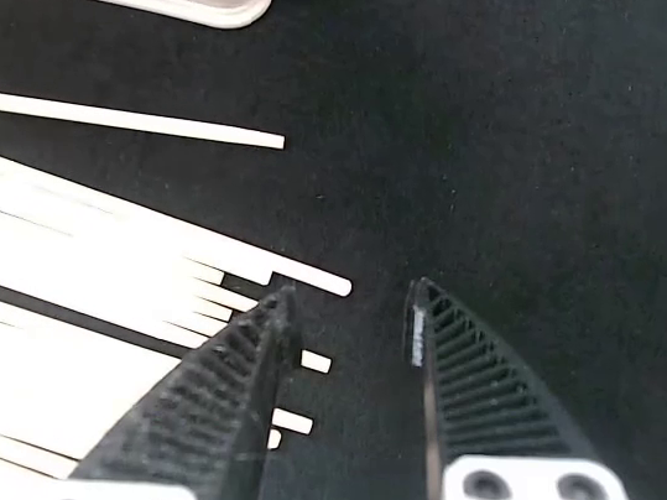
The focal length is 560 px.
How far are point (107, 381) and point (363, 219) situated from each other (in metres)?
0.10

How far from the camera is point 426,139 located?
20.7 centimetres

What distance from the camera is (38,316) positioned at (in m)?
0.18

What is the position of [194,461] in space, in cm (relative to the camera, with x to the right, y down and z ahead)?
(-2.1, 3.2, 8.7)

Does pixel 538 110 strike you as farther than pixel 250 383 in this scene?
Yes

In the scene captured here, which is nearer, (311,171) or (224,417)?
(224,417)

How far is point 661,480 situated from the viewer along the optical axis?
19.5 cm

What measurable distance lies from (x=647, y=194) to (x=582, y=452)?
0.519 feet

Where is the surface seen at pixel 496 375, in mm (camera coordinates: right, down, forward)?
(30, 23, 105)

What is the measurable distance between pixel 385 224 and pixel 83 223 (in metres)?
0.10

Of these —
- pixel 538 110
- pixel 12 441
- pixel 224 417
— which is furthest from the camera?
pixel 538 110

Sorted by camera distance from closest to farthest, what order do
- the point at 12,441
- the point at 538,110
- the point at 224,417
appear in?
the point at 224,417, the point at 12,441, the point at 538,110

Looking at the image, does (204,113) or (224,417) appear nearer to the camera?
(224,417)

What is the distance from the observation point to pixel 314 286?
7.67 inches

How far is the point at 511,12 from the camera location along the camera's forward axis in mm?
219

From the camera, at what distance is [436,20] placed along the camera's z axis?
216 millimetres

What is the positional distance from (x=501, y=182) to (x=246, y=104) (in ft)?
0.32

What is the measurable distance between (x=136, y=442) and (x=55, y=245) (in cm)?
12.0

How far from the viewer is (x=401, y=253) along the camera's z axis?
0.20 meters

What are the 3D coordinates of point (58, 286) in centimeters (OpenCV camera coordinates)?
(-9.0, 1.2, 18.7)

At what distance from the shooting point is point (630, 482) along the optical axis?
7.64 inches

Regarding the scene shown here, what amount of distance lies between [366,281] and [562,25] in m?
0.13

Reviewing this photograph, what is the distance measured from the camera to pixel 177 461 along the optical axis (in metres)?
0.09
